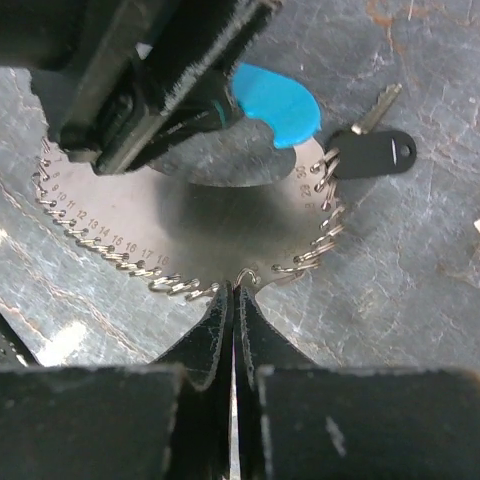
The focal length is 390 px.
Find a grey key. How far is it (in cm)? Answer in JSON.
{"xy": [387, 97], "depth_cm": 20.0}
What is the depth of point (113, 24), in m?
0.099
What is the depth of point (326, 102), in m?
0.208
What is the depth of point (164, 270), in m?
0.199
